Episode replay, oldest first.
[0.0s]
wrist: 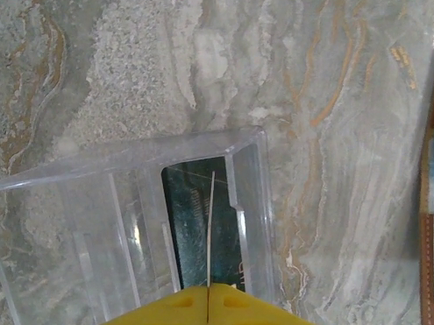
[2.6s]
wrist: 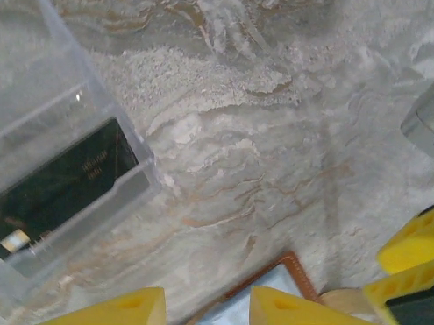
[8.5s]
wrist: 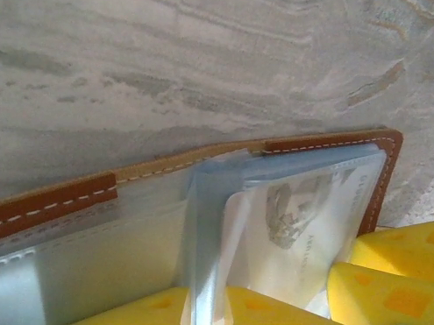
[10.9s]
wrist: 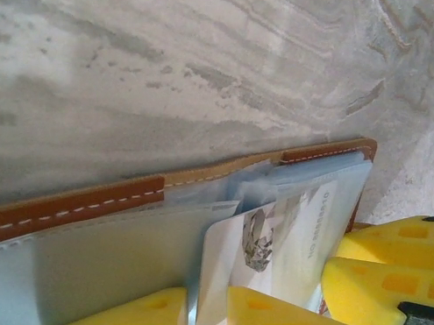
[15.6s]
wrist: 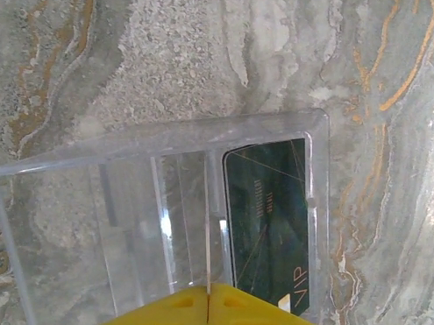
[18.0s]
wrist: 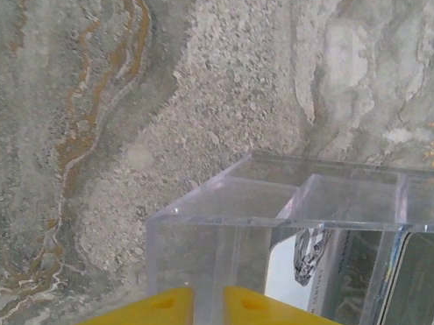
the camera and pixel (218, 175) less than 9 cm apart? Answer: No.
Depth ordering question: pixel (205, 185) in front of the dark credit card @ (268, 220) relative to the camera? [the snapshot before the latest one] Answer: No.
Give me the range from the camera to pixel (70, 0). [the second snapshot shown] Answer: About 22.2 cm.
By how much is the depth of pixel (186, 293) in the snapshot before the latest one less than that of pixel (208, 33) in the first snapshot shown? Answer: 8.8 cm.
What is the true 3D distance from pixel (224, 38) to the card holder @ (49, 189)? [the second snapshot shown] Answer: About 16.2 cm.
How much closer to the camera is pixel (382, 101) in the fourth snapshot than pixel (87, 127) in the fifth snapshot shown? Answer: 2.1 cm.
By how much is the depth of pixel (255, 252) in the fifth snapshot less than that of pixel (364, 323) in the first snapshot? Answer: 7.4 cm.
